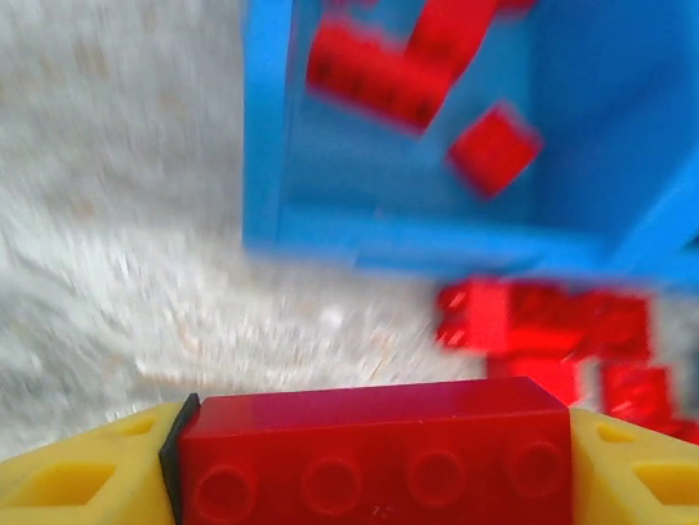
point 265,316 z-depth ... 23 cm
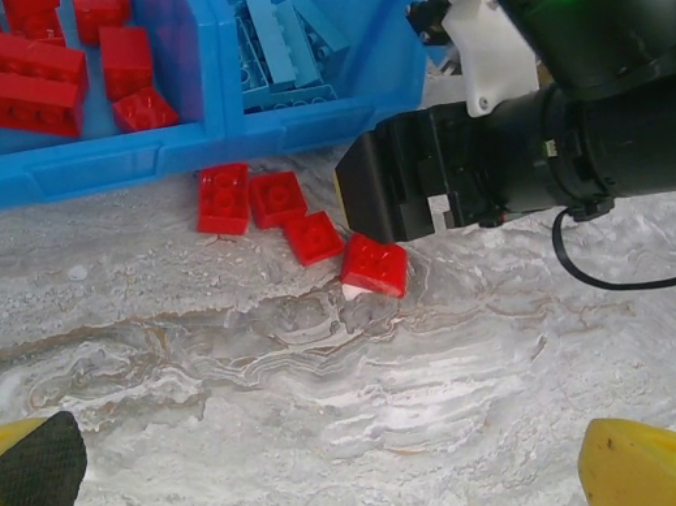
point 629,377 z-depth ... 40 cm
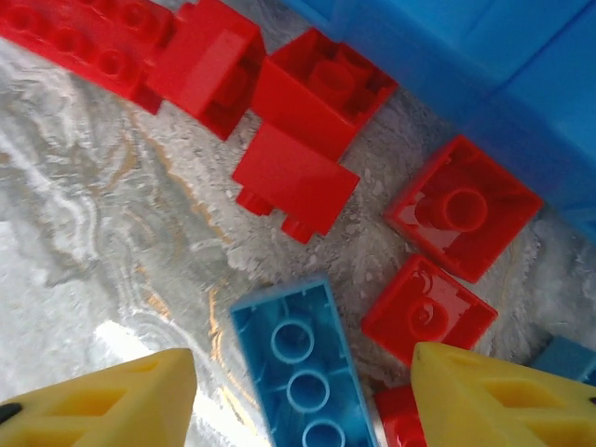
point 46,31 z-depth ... 12 cm
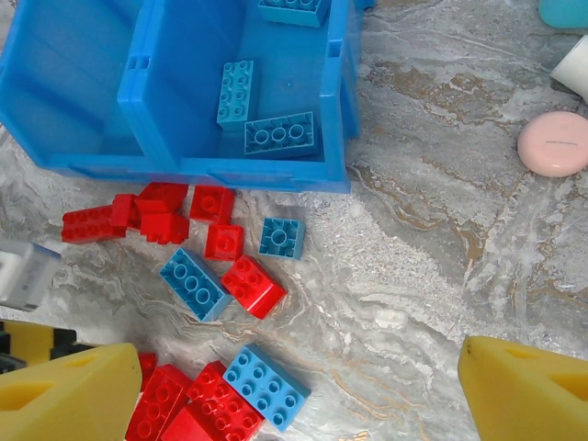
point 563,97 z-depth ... 28 cm
